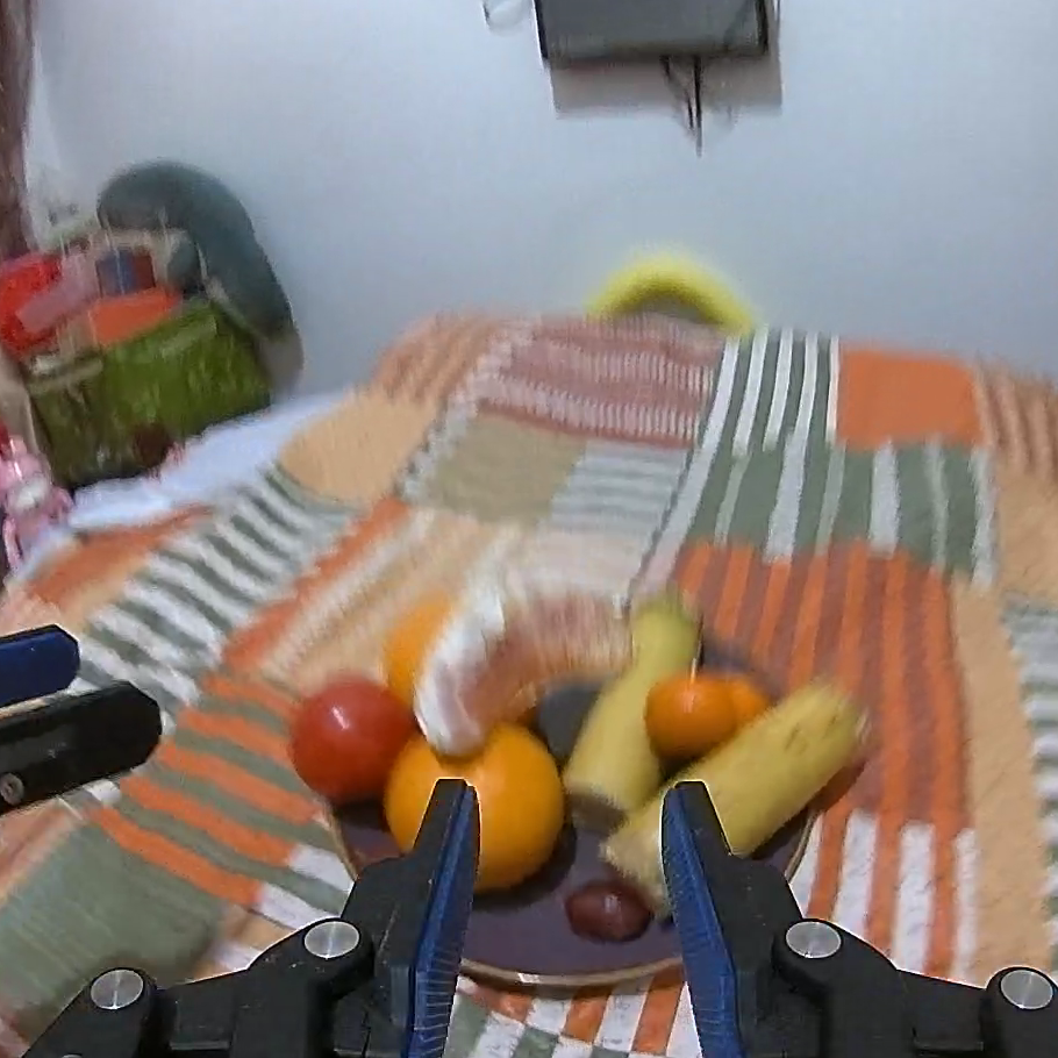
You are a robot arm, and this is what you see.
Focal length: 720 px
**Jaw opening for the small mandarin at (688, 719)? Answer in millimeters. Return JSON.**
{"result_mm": 34}

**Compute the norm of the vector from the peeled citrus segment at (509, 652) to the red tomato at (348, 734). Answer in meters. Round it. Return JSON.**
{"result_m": 0.07}

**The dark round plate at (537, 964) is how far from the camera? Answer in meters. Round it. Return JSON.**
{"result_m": 0.22}

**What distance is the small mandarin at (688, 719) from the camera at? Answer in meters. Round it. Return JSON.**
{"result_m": 0.26}

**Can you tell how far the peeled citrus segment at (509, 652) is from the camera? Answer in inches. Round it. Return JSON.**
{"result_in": 10}

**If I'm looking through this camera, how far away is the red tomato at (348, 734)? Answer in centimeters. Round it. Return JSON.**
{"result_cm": 26}

